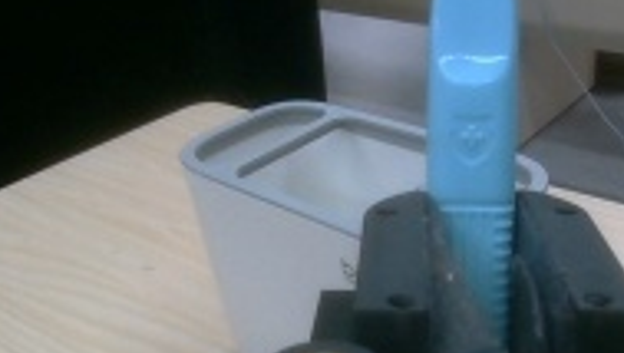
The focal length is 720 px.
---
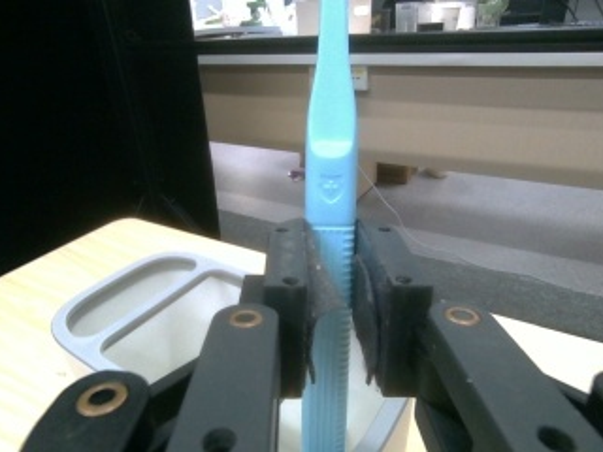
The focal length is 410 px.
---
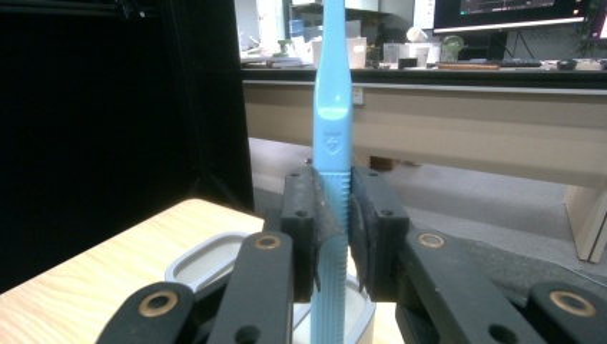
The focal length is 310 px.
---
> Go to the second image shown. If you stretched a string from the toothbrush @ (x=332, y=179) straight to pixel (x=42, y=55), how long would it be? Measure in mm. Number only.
1237
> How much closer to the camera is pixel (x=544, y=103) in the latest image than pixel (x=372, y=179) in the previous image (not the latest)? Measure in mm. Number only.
935
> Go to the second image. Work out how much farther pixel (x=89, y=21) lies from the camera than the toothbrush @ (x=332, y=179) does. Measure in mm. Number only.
1046
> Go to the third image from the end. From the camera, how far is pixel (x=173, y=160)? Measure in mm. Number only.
574
